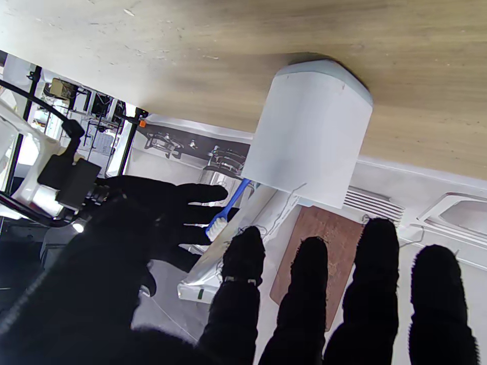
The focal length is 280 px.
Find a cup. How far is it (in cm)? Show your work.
Location: (312, 131)
Opposite edges: (291, 192), (333, 61)
Size in pixels = √((333 − 291)² + (192 − 61)²) = 138 px
True size ≈ 11.0 cm
Distance from the camera = focal length × true size / size in pixels = 280 × 11.0 / 138 = 22.3 cm
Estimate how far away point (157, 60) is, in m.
0.384
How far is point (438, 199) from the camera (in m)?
0.501
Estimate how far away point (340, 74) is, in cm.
22.0
